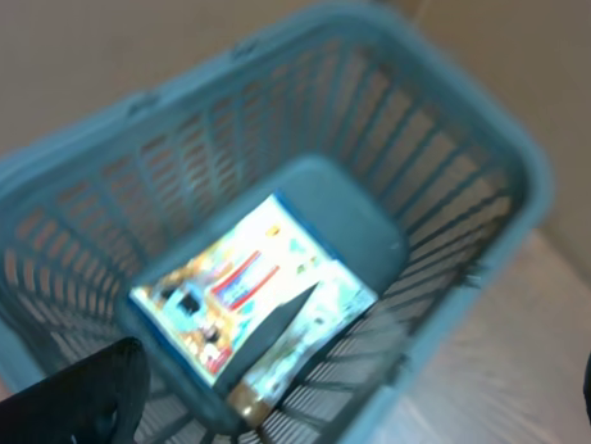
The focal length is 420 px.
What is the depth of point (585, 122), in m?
0.588
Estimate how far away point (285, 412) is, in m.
0.438
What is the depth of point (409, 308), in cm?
39.5
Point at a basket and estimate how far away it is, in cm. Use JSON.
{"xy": [330, 116], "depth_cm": 56.1}
